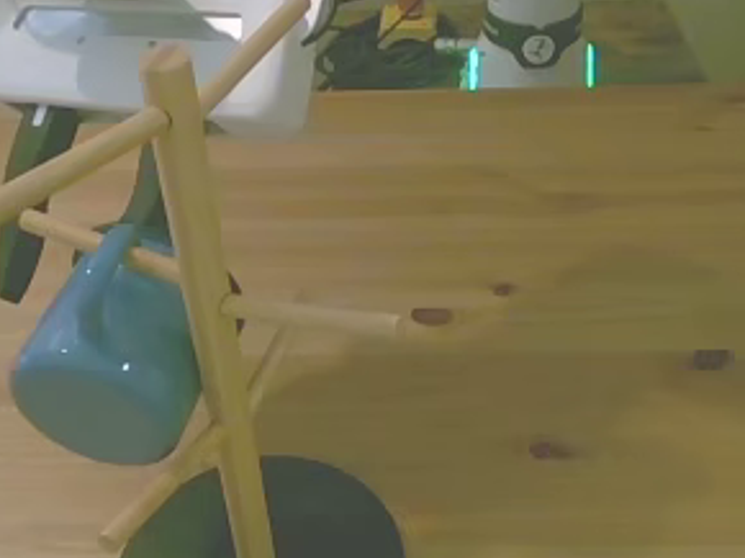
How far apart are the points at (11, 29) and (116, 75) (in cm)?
8.1
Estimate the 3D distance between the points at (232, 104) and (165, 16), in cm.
7.0
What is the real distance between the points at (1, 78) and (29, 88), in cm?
1.9
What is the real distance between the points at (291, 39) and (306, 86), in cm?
2.7
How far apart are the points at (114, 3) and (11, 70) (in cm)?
6.4
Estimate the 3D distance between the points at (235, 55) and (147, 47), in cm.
5.1
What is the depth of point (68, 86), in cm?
51.0
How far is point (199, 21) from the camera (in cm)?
49.9
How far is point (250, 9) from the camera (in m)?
0.487
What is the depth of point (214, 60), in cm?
48.3
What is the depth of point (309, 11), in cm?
49.3
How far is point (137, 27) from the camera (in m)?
0.508
